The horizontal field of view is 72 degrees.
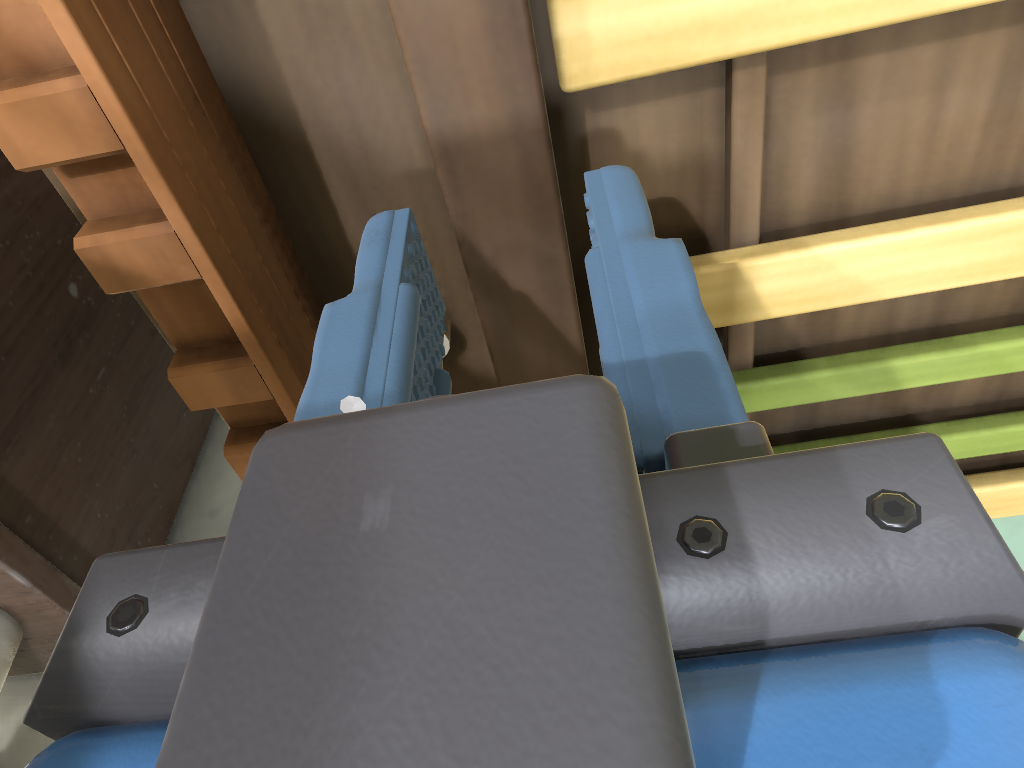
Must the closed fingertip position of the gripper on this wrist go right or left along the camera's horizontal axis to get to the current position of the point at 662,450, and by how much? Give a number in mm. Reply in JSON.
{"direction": "right", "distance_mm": 20}

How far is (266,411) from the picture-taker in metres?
0.191

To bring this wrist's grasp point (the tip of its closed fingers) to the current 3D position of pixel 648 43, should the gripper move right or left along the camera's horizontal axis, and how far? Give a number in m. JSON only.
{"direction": "right", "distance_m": 0.028}

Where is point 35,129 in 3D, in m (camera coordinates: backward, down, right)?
(-0.127, -0.046, -0.086)

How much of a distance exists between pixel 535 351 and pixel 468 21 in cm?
8.5

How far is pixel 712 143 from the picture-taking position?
17.5 cm

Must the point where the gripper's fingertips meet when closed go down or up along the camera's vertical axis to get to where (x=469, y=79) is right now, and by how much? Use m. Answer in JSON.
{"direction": "up", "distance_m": 0.030}

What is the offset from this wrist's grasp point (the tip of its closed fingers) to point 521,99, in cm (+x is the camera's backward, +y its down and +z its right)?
(1.1, -2.7, 0.3)

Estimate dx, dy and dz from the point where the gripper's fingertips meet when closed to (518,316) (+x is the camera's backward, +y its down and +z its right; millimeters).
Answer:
(-29, 13, 2)

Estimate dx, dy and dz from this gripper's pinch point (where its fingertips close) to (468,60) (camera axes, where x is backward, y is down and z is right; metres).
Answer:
(0.016, -0.033, -0.008)

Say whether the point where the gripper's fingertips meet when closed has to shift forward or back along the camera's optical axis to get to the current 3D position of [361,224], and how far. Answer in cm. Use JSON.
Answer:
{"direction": "forward", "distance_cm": 3.4}

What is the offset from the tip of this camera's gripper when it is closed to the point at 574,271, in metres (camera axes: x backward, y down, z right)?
(-0.046, -0.001, 0.018)

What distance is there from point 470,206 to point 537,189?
16 mm

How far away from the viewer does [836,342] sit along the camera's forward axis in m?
0.222

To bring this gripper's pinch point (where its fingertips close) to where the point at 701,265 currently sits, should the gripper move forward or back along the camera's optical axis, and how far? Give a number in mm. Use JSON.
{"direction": "forward", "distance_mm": 30}

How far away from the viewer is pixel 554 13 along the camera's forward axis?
0.140 m

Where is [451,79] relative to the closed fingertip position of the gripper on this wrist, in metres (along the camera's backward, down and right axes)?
(0.014, -0.030, -0.012)

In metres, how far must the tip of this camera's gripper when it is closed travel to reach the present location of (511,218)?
0.011

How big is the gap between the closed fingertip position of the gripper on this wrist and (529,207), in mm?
13
